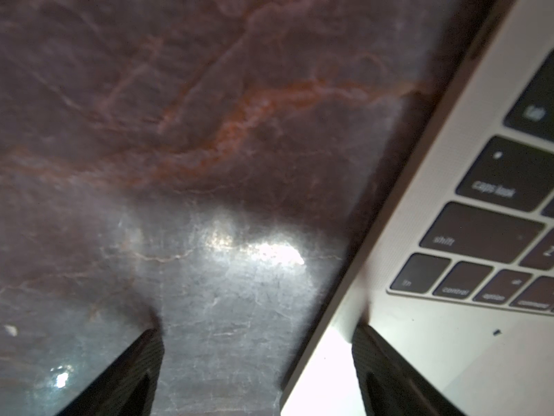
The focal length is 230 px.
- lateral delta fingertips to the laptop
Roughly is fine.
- 8 centimeters to the right
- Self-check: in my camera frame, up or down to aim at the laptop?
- up
